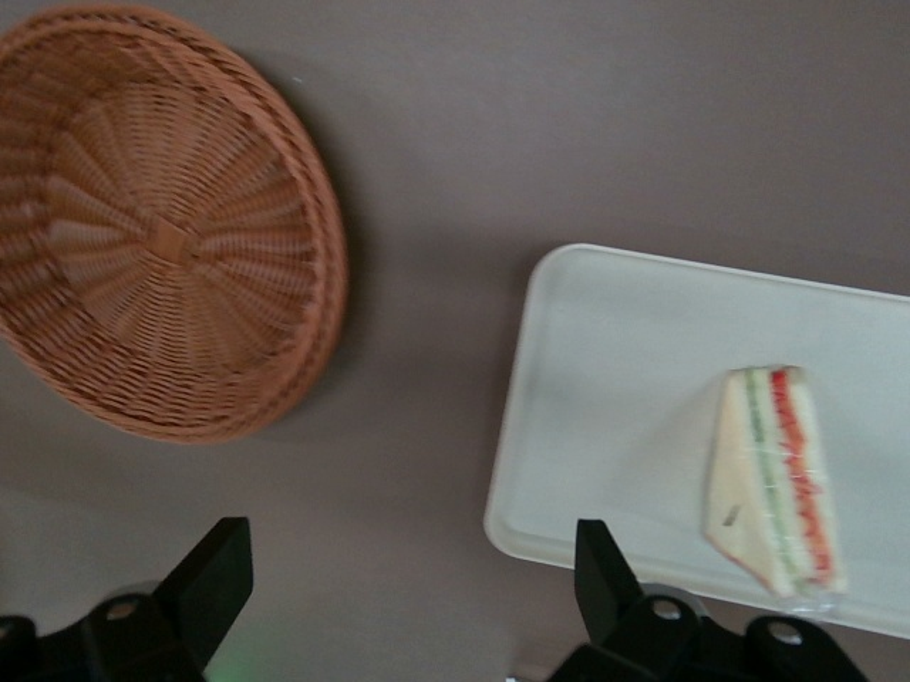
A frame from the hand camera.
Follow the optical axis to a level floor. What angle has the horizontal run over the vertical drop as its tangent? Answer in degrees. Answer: 21°
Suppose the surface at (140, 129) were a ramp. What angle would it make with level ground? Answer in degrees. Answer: 3°
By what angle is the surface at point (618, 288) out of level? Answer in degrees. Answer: 0°
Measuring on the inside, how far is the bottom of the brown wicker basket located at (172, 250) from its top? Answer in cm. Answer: 4 cm
